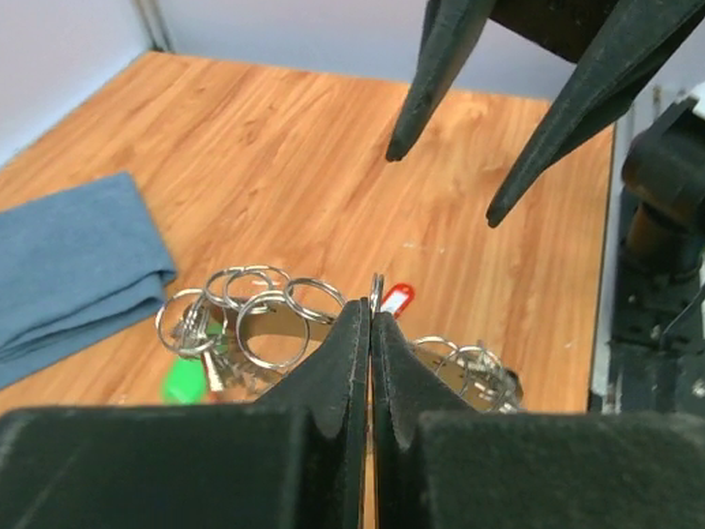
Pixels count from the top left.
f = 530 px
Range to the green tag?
around 44.0 cm
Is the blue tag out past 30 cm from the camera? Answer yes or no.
blue tag not visible
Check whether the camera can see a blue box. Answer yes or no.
no
